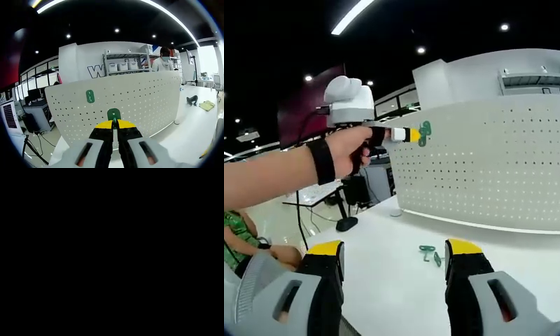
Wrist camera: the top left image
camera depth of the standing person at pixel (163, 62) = 1255 millimeters.
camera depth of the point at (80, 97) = 228 millimeters.
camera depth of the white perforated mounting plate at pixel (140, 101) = 275 millimeters.
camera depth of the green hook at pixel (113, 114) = 133 millimeters.
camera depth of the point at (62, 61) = 2036 millimeters.
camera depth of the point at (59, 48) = 1947 millimeters.
